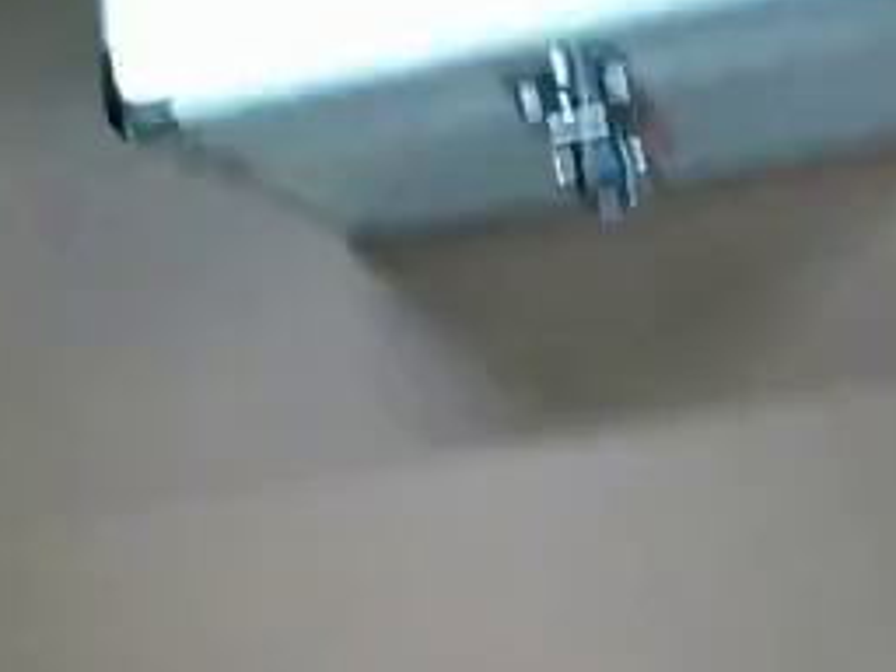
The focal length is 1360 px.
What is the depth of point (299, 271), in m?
0.513
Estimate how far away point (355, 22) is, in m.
0.336
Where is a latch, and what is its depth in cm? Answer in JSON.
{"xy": [586, 103], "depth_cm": 35.1}
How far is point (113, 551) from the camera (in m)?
0.527
